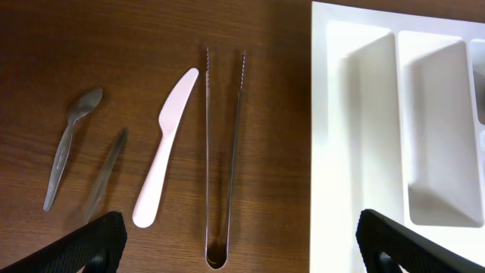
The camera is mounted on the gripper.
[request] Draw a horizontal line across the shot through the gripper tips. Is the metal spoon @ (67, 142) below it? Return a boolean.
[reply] False.
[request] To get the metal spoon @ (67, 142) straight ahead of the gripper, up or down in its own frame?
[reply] The gripper should go down.
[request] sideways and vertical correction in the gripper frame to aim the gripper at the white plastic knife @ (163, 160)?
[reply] Go 0.081 meters left and 0.059 meters down.
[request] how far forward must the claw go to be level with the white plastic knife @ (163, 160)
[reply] 0.144 meters.
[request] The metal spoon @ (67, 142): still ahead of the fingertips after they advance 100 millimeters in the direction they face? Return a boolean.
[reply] True
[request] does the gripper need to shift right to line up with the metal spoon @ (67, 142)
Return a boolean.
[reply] False
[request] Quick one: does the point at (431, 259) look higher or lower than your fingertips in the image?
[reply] The point at (431, 259) is lower in the image.
